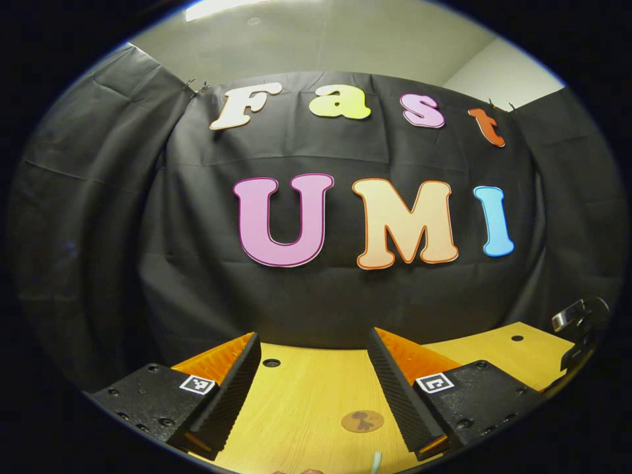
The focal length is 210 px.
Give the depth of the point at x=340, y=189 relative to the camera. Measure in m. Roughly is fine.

0.60 m

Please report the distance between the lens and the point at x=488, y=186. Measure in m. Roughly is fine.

0.56 m

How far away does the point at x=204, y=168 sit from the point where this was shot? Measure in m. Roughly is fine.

0.64 m

